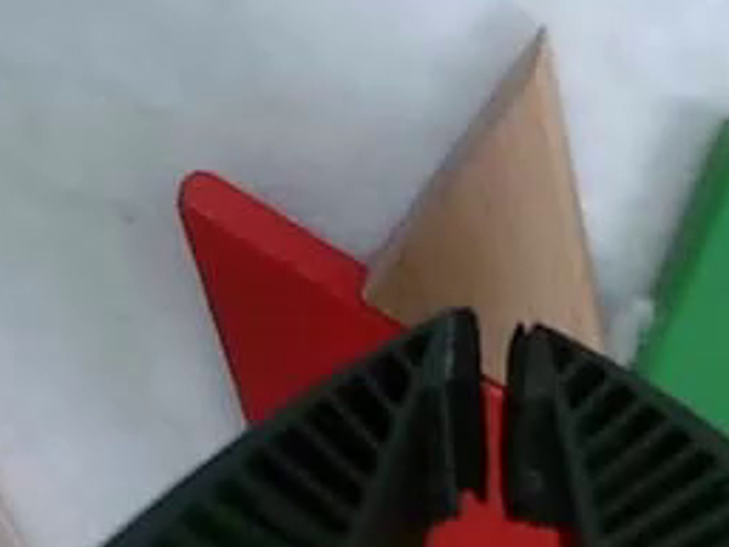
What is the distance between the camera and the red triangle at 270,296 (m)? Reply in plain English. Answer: The range from the camera to the red triangle at 270,296 is 0.142 meters.
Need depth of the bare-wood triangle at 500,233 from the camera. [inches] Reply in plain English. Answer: The bare-wood triangle at 500,233 is at a depth of 5.3 inches.
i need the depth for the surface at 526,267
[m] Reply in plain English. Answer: The surface at 526,267 appears at a camera distance of 0.135 meters.
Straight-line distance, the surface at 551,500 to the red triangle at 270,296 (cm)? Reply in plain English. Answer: The Euclidean distance from the surface at 551,500 to the red triangle at 270,296 measures 4.3 centimeters.
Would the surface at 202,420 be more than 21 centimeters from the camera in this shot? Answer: no
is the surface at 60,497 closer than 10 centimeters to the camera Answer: no
